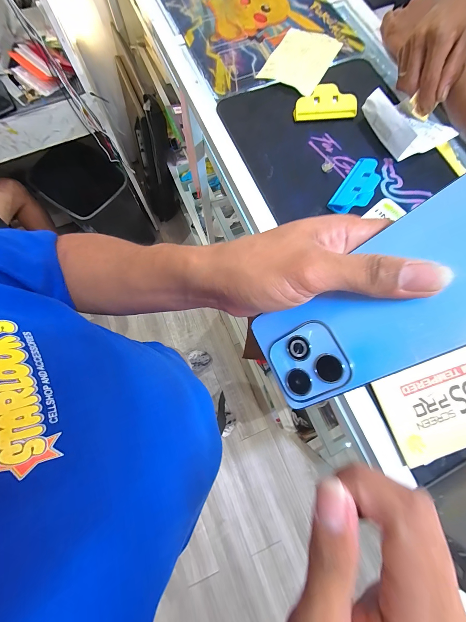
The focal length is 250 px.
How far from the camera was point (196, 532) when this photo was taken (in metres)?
1.157

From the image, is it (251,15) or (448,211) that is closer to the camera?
(448,211)

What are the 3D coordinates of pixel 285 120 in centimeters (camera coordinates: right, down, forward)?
(8.7, -31.5, 41.0)

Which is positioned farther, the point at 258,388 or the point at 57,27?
the point at 258,388

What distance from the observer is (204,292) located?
183 mm

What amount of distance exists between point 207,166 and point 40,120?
67.4 centimetres

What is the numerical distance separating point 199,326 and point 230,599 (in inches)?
45.82

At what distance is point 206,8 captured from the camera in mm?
472

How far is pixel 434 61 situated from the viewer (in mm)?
345

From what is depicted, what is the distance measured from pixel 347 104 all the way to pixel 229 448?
53.04 inches

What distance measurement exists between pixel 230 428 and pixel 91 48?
71.88 inches

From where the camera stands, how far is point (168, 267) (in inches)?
7.56

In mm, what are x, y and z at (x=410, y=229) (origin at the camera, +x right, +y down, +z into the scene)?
(103, -47, 144)

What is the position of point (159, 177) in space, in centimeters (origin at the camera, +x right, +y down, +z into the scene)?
(-36.9, -66.8, 123.7)

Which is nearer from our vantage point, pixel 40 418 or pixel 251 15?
pixel 40 418

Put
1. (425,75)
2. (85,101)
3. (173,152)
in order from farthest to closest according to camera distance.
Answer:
(173,152), (85,101), (425,75)

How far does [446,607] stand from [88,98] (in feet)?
3.910

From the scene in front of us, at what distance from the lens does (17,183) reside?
3.178 ft

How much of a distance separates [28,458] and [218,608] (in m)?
1.438

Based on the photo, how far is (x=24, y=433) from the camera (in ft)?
0.425

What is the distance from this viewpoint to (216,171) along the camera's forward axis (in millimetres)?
649

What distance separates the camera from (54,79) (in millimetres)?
744

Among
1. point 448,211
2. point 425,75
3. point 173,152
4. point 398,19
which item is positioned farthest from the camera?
point 173,152
